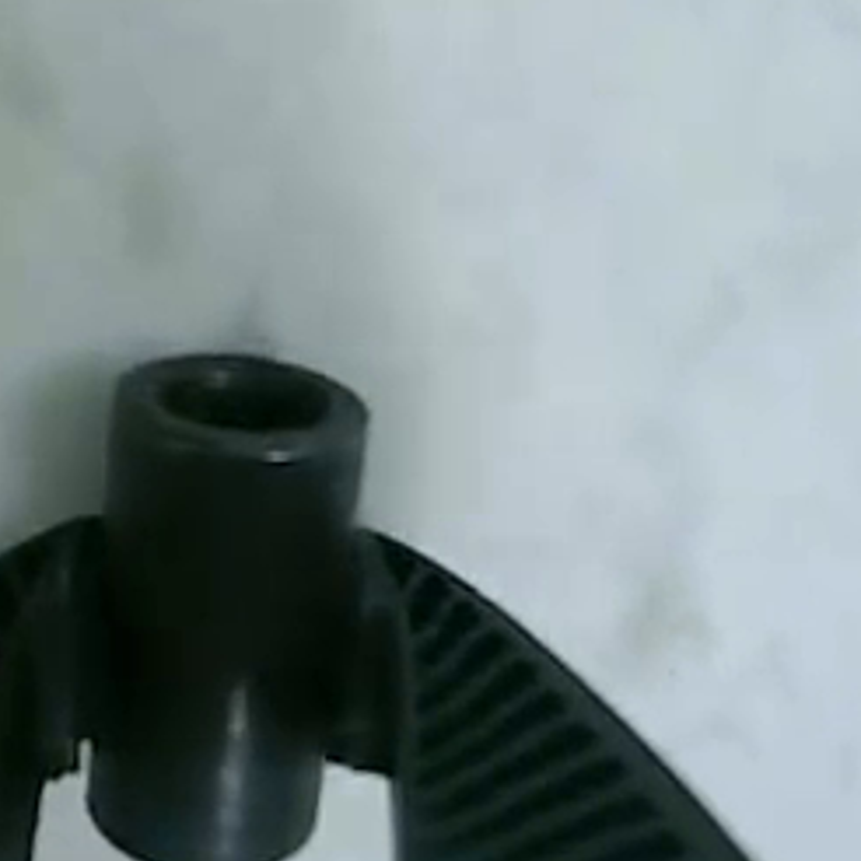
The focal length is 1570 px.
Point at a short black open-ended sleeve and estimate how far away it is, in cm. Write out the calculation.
Pixel: (232, 628)
Endpoints: (116, 610), (367, 623)
Apparent size = sqrt((367 - 116)^2 + (623 - 610)^2) = 251 px
Actual size: about 1.8 cm
Distance from the camera = focal length * actual size / apparent size = 1570 * 1.8 / 251 = 11.3 cm
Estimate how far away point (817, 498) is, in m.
0.12
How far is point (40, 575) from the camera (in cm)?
11.4
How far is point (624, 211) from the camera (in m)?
0.12
